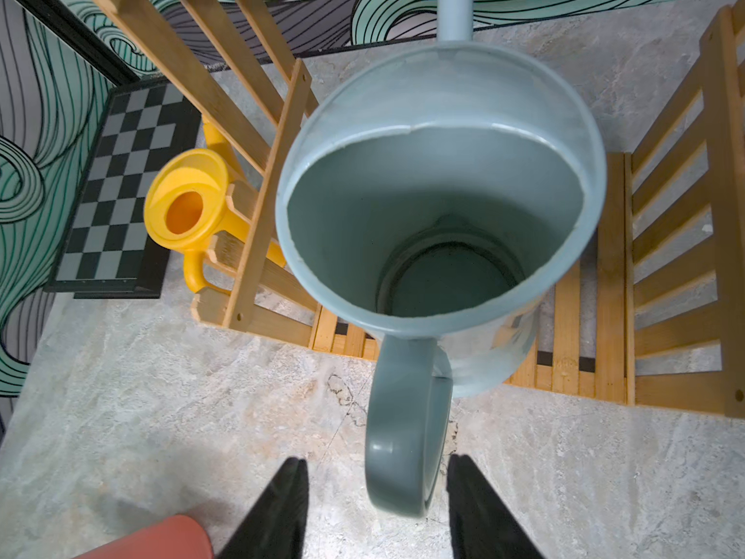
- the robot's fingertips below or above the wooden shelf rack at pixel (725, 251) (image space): below
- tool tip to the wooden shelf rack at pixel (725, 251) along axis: 97 mm
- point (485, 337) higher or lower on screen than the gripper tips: higher
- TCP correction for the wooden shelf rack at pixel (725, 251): right 181 mm and up 28 mm
